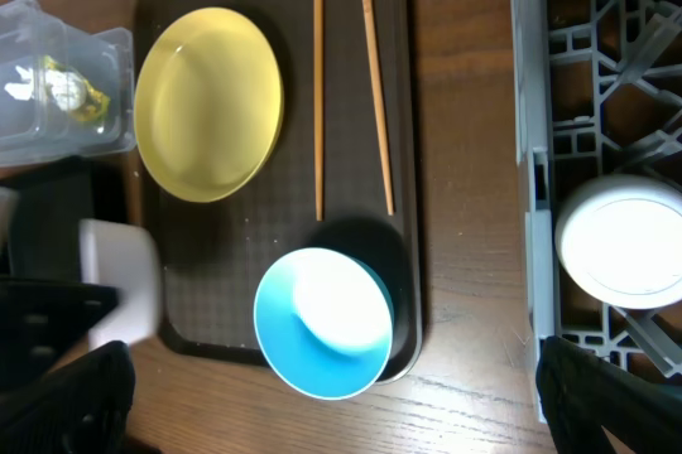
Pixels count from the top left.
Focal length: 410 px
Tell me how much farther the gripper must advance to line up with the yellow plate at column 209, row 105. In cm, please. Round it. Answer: 35
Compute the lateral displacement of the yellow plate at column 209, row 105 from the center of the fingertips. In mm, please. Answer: left: 120
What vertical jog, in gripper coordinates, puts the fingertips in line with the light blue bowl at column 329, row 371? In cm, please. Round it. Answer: down: 19
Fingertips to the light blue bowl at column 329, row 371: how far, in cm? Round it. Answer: 27
